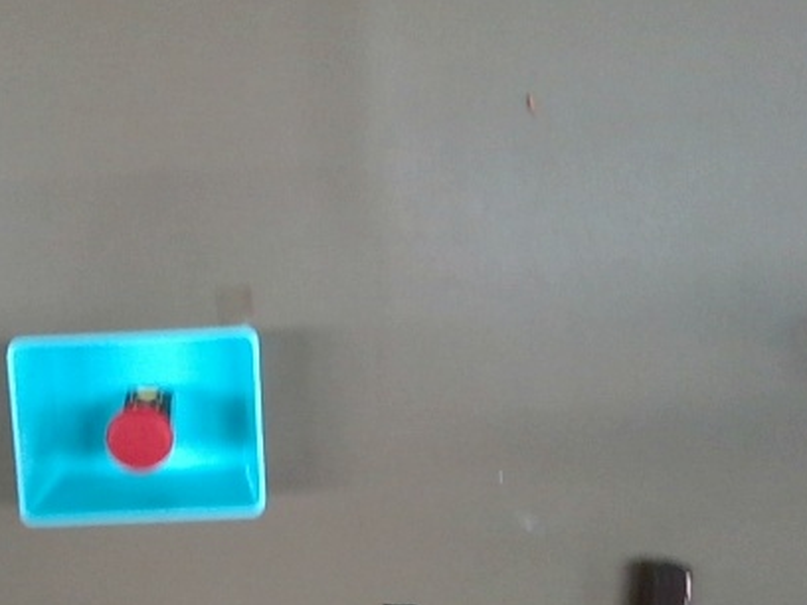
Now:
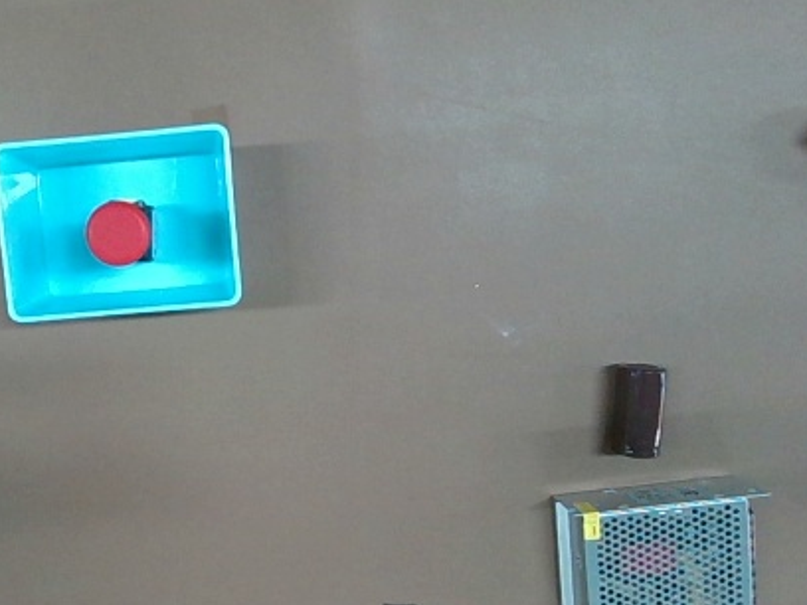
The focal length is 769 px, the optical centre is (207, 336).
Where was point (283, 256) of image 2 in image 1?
[304, 441]
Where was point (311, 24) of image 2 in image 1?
[340, 210]
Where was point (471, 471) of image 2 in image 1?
out of view
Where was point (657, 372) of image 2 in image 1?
[683, 572]
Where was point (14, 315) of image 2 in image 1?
[26, 517]
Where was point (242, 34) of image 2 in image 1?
[269, 217]
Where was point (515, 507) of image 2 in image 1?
out of view
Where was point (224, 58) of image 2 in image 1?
[250, 240]
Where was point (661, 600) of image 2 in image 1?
out of view
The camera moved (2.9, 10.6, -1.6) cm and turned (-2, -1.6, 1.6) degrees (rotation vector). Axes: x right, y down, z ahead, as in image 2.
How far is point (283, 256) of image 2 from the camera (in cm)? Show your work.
Same point in image 1: (304, 441)
Lens distortion: small
Without the rotation = (304, 441) rotated by (2, 1.6, -1.6) degrees = (328, 411)
Parallax in y = 411 - 256 = 155 px
Pixels from centre = 411 - 336 = 75 px
Depth = (focal length * move down - pixels from centre * move ahead) / parallax = (769 * 10.6 - 75 * (-1.6)) / 155 = (8151.4 - (-120)) / 155 = 8271.4 / 155 = 53.4 cm
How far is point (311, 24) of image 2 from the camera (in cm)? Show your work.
Same point in image 1: (340, 210)
Lens distortion: small
Without the rotation = (340, 210) rotated by (2, 1.6, -1.6) degrees = (359, 178)
Parallax in y = 178 - 24 = 154 px
Pixels from centre = 178 - 336 = -158 px
Depth = (focal length * move down - pixels from centre * move ahead) / parallax = (769 * 10.6 - (-158) * (-1.6)) / 154 = (8151.4 - 252.8) / 154 = 7898.6 / 154 = 51.3 cm
